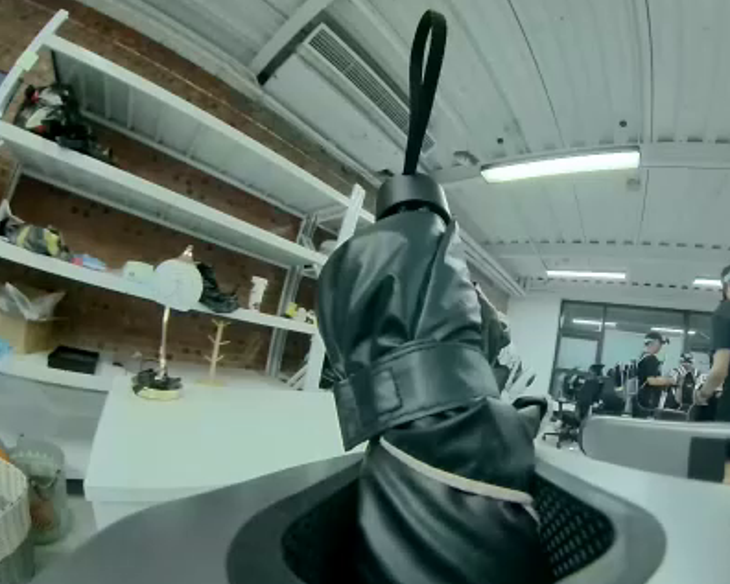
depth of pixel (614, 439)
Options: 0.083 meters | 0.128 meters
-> 0.083 meters
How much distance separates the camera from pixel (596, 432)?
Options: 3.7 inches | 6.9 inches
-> 3.7 inches
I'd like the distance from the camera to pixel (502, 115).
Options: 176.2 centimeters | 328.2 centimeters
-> 176.2 centimeters
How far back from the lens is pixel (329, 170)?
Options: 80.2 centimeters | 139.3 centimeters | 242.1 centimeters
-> 242.1 centimeters
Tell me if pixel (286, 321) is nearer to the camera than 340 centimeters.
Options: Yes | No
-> Yes
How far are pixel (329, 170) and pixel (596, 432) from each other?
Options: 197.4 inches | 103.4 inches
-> 103.4 inches
